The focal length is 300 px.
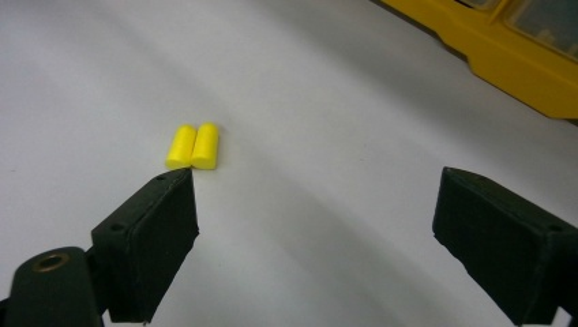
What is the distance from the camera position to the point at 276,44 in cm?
19.0

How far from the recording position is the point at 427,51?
0.613ft

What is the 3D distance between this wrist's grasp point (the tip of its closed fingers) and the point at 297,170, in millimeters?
40

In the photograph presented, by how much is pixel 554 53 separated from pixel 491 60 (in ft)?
0.09

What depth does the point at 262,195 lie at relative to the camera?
0.15 m

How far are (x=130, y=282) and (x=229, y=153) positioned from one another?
9.9cm

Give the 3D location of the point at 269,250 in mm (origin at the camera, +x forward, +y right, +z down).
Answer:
(135, -9, 40)

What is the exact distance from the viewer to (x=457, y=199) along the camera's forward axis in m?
0.09

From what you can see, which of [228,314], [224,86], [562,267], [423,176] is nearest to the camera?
[562,267]

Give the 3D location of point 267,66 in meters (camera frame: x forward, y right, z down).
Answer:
(0.182, -0.013, -0.060)

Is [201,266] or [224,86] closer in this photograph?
[201,266]

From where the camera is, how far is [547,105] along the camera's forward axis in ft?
0.52

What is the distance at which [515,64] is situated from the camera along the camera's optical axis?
15.8 centimetres

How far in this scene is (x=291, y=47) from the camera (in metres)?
0.19

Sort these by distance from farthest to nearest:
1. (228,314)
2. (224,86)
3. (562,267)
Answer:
1. (224,86)
2. (228,314)
3. (562,267)

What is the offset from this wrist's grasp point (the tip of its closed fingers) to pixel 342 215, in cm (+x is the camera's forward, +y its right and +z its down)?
(2.9, 1.7, 1.9)

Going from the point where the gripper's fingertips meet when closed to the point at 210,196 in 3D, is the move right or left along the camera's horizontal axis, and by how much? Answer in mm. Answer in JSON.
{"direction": "left", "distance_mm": 47}

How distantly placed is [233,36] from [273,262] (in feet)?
0.47

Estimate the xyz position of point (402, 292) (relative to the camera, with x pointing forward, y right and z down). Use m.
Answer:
(0.127, 0.049, 0.055)

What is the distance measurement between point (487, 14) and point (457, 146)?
0.250 ft

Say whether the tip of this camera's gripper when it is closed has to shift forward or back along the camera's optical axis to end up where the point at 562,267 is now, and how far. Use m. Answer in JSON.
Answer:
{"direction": "back", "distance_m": 0.051}

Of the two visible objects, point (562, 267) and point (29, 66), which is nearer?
point (562, 267)

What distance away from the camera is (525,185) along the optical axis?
0.15m

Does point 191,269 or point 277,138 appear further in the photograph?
point 277,138

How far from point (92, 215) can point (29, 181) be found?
4.1 cm

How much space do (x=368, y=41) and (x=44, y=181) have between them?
7.91 inches

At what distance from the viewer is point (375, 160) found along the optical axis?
154 millimetres
